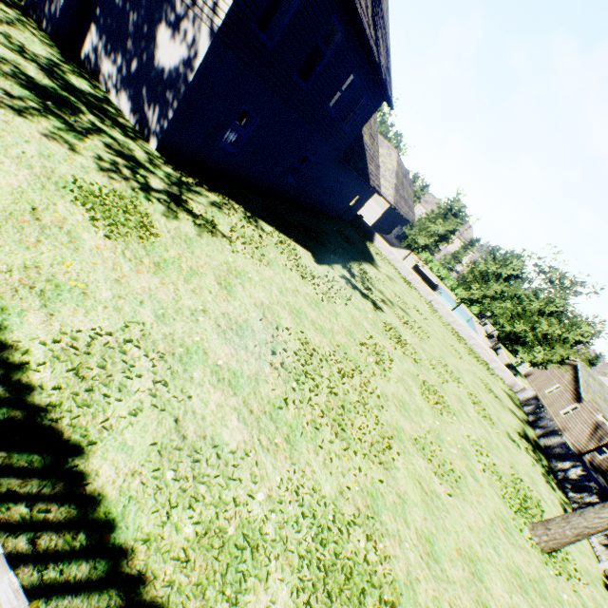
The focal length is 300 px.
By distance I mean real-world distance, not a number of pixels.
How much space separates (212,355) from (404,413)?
6.04 m

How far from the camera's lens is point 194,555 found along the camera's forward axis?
3.13 meters

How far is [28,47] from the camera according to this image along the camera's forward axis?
827 cm

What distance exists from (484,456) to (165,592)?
36.8 feet

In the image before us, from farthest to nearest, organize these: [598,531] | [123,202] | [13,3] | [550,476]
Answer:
[550,476] > [13,3] > [598,531] > [123,202]

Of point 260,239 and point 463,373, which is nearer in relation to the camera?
point 260,239

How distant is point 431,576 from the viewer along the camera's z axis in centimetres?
516

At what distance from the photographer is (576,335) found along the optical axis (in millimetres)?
23984

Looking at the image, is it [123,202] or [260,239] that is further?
[260,239]

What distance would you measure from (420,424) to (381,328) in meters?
4.48

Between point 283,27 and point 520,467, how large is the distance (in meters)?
18.0

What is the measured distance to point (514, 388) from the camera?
25.1m

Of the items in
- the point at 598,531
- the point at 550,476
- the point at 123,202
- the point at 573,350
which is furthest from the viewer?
the point at 573,350

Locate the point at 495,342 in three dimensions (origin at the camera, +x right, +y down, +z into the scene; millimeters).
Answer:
(24086, 4841, 38250)

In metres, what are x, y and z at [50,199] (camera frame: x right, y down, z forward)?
(-4.26, -1.76, 5.11)

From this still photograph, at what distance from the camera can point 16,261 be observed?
3973 millimetres

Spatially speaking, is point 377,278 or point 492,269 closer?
point 377,278

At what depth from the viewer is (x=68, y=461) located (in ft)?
9.73

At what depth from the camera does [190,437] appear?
3953mm

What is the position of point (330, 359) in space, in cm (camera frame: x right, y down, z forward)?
(67, 143, 781)

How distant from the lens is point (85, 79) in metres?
9.38

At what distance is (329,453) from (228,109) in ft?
34.2

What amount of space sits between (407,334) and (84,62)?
1614cm
